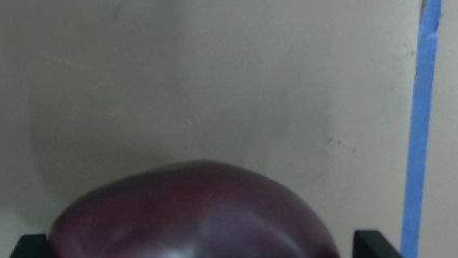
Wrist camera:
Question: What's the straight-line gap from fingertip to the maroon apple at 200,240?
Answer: roughly 22 mm

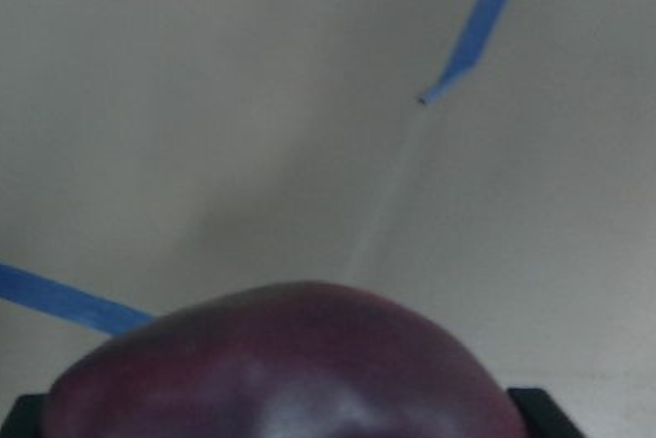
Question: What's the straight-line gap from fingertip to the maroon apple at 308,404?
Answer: roughly 32 mm

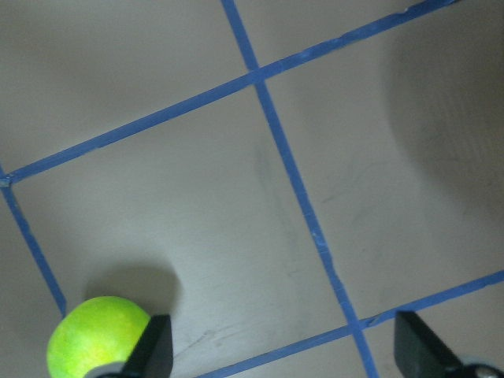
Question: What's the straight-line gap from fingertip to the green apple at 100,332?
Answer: roughly 201 mm

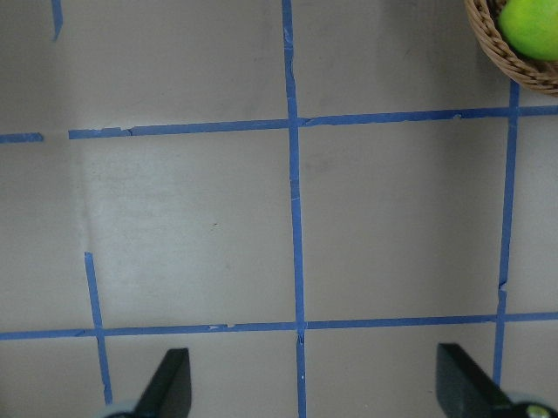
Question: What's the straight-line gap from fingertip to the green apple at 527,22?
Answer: roughly 355 mm

